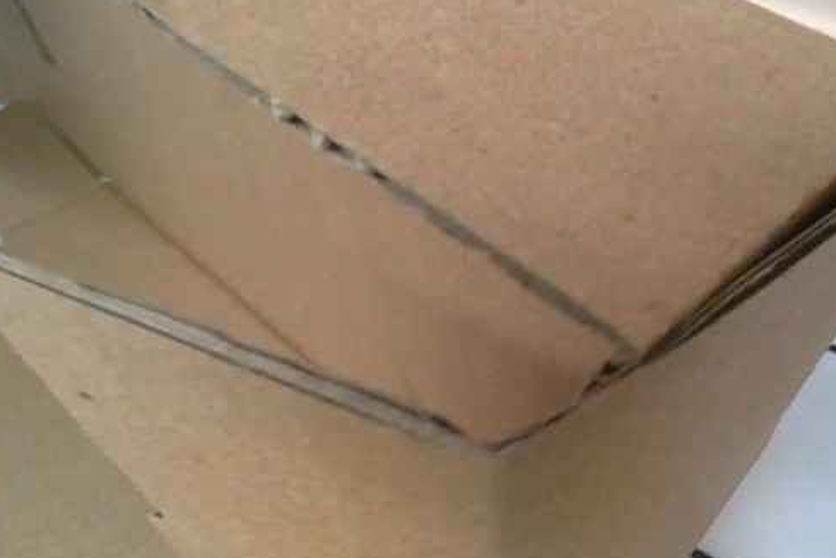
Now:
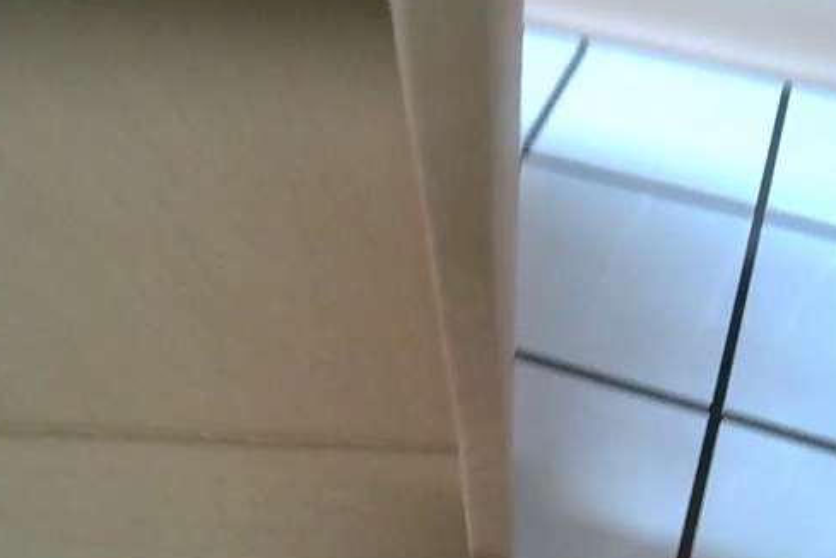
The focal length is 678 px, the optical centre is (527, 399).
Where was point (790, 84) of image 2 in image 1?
out of view
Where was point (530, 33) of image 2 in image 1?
hidden
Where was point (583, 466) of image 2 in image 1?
[801, 409]
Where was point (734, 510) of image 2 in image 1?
out of view
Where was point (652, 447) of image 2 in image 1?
out of view
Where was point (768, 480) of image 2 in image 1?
out of view
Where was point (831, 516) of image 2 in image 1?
out of view
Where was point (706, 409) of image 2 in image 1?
out of view
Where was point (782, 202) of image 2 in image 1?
out of view
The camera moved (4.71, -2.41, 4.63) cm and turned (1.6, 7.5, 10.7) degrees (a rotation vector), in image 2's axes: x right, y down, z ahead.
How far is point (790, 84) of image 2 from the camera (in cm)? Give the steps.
Same point in image 1: out of view, so can't triangulate
Depth by eye ≈ 31.9 cm
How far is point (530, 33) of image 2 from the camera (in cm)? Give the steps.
Same point in image 1: hidden, so can't triangulate
Depth by eye ≈ 33.7 cm
